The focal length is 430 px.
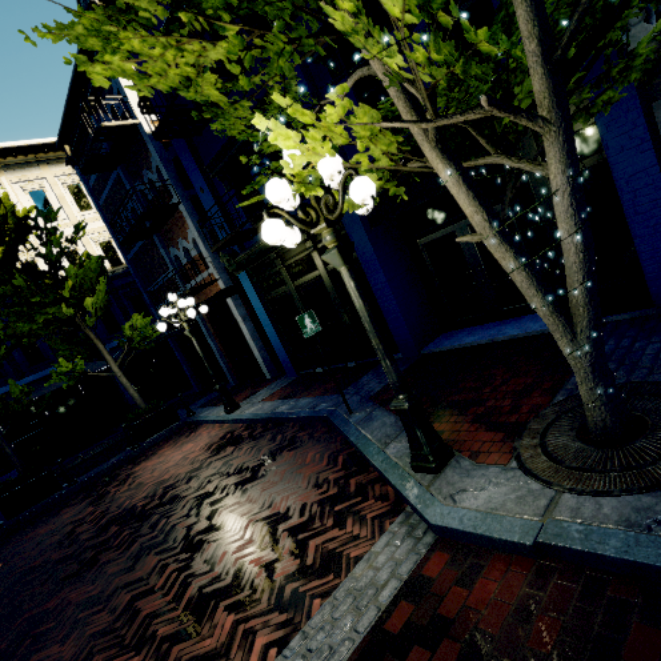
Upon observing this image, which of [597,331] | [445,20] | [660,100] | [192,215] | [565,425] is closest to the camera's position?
[445,20]

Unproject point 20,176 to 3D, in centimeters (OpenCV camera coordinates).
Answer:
(-1404, -699, 2107)

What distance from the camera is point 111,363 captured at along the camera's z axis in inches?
560

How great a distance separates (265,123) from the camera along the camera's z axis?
3770 mm

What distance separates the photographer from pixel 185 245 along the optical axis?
15.6 metres

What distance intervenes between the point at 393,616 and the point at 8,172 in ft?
81.9

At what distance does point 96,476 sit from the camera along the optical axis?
12896mm

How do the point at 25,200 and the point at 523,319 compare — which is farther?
the point at 25,200

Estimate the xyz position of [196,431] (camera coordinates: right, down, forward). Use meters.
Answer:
(-3.88, 2.99, 12.91)

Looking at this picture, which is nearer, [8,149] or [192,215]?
[192,215]

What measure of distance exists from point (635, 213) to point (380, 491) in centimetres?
488

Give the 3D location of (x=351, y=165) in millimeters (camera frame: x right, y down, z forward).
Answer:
(208, -1510, 3966)

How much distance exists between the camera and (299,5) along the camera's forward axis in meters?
2.80

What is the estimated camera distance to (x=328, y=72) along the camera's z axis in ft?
27.2

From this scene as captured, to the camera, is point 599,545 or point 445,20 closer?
point 445,20

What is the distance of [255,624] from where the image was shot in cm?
386

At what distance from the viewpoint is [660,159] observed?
16.7ft

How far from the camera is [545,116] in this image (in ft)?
10.2

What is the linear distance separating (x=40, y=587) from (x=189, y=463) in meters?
3.35

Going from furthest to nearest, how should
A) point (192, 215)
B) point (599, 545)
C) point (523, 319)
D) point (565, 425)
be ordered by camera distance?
point (192, 215) → point (523, 319) → point (565, 425) → point (599, 545)

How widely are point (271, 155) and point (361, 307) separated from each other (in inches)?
296

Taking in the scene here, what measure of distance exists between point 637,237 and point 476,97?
10.0 feet

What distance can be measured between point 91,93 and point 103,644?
652 inches
